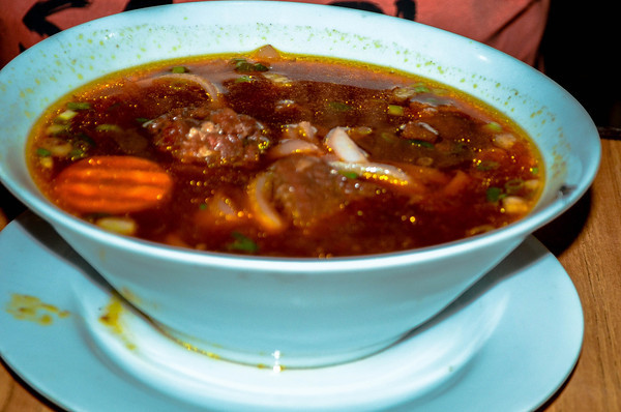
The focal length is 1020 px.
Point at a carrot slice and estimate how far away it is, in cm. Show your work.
Pixel: (112, 184)
Opposite edges: (54, 187), (172, 182)
Span in pixels = √((172 - 54)² + (187 - 182)²) = 118 px
Real span ≈ 3.7 cm
Depth = focal length · real span / span in pixels = 1020 · 3.7 / 118 = 32.0 cm
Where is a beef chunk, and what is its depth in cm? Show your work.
Pixel: (210, 136)
Opposite edges: (148, 129), (269, 142)
Span in pixels = √((269 - 148)² + (142 - 129)²) = 122 px
Real span ≈ 4.1 cm
Depth = focal length · real span / span in pixels = 1020 · 4.1 / 122 = 34.3 cm
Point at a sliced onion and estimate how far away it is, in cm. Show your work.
Pixel: (375, 172)
Opposite edges: (329, 163), (411, 179)
Span in pixels = √((411 - 329)² + (179 - 163)²) = 84 px
Real span ≈ 2.8 cm
Depth = focal length · real span / span in pixels = 1020 · 2.8 / 84 = 34.0 cm
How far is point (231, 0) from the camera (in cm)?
41.3
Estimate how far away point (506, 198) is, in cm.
32.8
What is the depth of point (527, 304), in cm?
32.1
